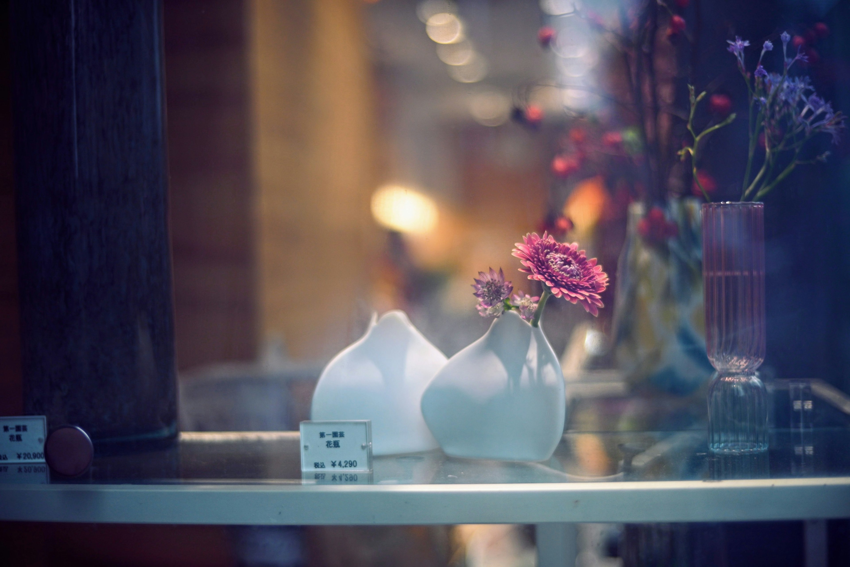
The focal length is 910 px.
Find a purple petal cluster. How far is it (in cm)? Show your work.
Position in the image: (798, 108)
Edge pixels: (764, 87), (840, 131)
Apparent span = √((840 − 764)² + (131 − 87)²) = 88 px
Actual span ≈ 8.0 cm
Distance = focal length × actual span / apparent span = 910 × 8.0 / 88 = 82.7 cm
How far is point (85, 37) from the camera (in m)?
0.815
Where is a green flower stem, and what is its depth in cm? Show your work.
Position in the image: (700, 137)
Edge pixels: (703, 91), (706, 200)
Apparent span = √((706 − 703)² + (200 − 91)²) = 109 px
Actual span ≈ 10.0 cm
Distance = focal length × actual span / apparent span = 910 × 10.0 / 109 = 83.5 cm
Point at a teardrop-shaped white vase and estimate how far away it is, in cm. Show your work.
Position in the image: (499, 396)
Edge pixels: (448, 454), (548, 342)
Apparent span = √((548 − 448)² + (454 − 342)²) = 150 px
Actual span ≈ 12.5 cm
Distance = focal length × actual span / apparent span = 910 × 12.5 / 150 = 75.8 cm
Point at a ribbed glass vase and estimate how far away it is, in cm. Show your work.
Position in the image: (734, 325)
Edge pixels: (733, 202), (738, 452)
Apparent span = √((738 − 733)² + (452 − 202)²) = 250 px
Actual span ≈ 21.3 cm
Distance = focal length × actual span / apparent span = 910 × 21.3 / 250 = 77.5 cm
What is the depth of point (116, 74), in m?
0.827
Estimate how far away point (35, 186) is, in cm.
81.1
